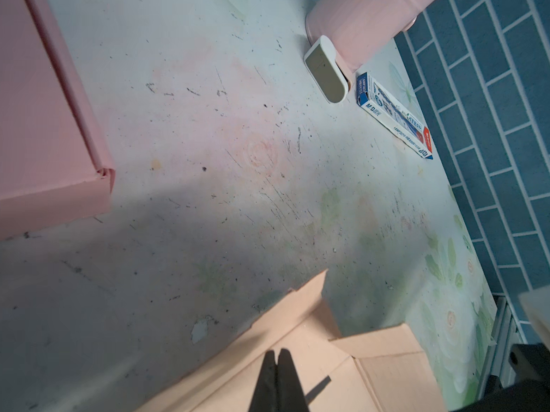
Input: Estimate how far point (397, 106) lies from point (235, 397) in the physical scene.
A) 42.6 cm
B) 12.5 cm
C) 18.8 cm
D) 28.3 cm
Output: A) 42.6 cm
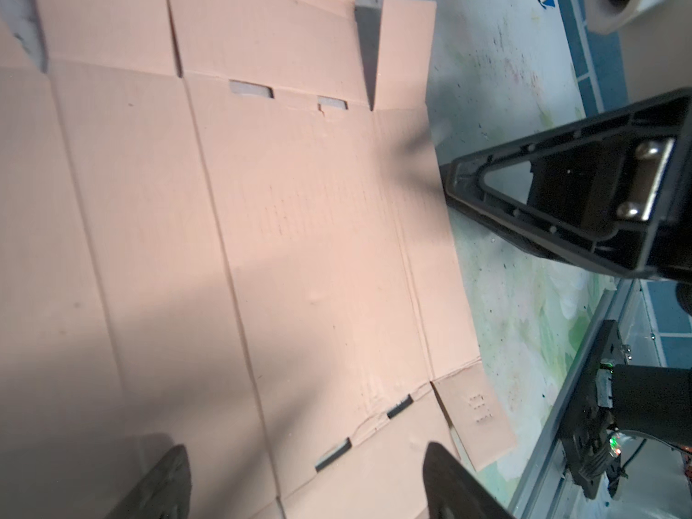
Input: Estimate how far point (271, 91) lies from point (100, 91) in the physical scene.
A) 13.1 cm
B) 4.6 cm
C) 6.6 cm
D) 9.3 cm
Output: C) 6.6 cm
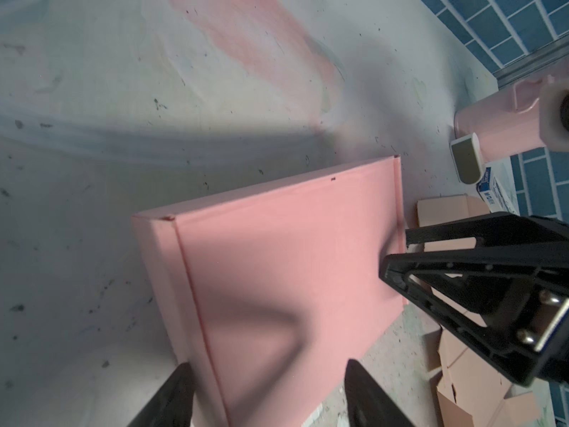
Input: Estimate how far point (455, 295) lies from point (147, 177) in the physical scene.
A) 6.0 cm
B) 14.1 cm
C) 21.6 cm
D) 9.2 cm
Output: C) 21.6 cm
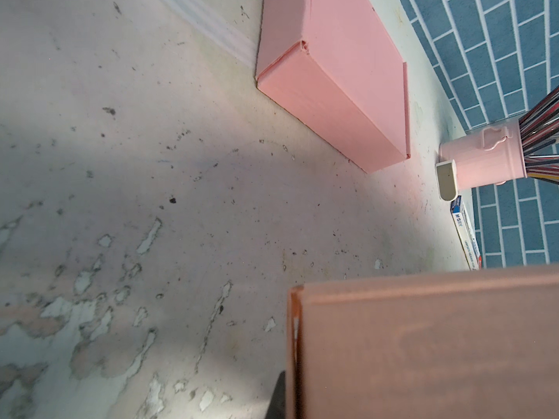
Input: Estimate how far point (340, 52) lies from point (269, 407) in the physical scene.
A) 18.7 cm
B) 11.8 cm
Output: A) 18.7 cm
